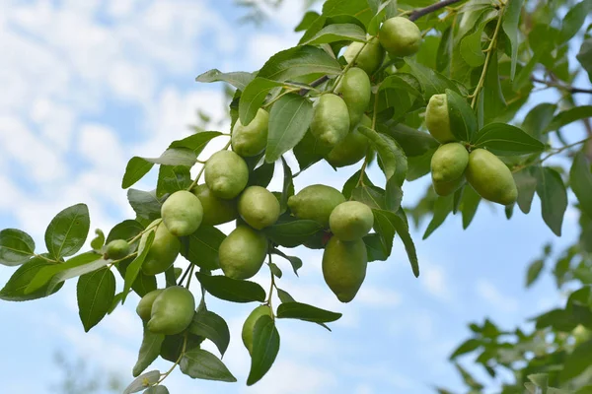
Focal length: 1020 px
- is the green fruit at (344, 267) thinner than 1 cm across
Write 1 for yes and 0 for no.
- 0
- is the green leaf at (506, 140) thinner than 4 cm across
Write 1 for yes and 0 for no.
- 1
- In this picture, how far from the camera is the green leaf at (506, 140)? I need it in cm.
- 53.1 cm
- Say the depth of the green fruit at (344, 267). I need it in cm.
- 49.6 cm
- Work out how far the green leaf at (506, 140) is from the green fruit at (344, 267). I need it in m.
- 0.112 m
